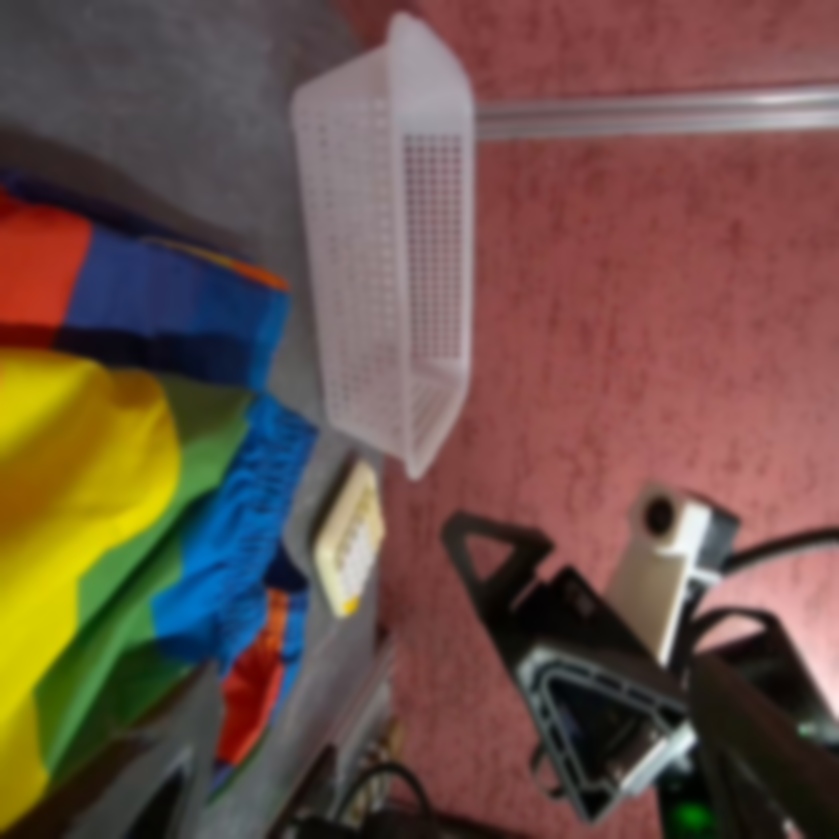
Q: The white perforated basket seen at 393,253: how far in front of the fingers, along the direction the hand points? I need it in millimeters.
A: 314 mm
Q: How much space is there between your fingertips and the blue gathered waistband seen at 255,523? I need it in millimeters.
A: 212 mm
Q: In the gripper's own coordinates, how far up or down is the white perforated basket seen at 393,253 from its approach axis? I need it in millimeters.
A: 30 mm up
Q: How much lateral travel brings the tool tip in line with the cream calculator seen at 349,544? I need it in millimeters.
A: 110 mm left
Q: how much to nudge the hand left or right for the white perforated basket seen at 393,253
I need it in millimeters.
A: 43 mm left
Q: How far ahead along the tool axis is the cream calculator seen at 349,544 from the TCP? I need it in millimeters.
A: 339 mm
